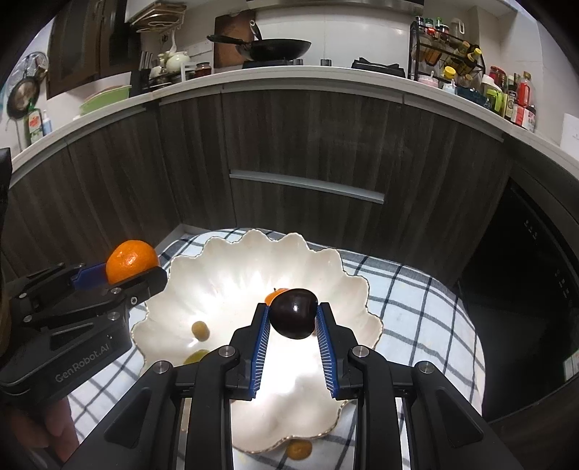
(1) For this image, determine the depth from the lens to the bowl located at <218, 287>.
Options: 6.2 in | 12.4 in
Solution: 12.4 in
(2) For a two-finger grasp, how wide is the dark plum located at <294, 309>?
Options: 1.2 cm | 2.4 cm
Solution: 2.4 cm
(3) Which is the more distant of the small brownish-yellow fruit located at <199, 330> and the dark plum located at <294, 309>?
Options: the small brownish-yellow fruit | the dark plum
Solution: the small brownish-yellow fruit
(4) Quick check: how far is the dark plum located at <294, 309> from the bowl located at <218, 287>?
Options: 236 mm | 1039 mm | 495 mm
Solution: 236 mm
